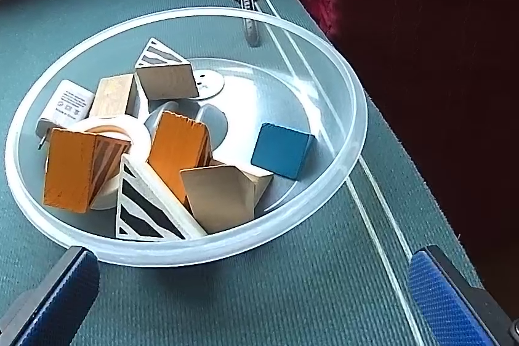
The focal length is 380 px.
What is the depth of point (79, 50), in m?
0.274
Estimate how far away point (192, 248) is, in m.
0.152
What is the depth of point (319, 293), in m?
0.172
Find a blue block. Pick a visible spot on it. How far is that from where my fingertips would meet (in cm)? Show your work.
Where the fingertips would meet: pixel (260, 243), depth: about 12.9 cm
Blue block: pixel (279, 148), depth: about 22.2 cm
Ahead = object depth - fingertip depth = 22.2 - 12.9 = 9.3 cm
Right of the fingertips: about 1.2 cm
Down from the fingertips: about -3.1 cm
Straight-line distance = sqrt(ahead^2 + right^2 + down^2) = sqrt(9.3^2 + 1.2^2 + (-3.1)^2) = 9.9 cm
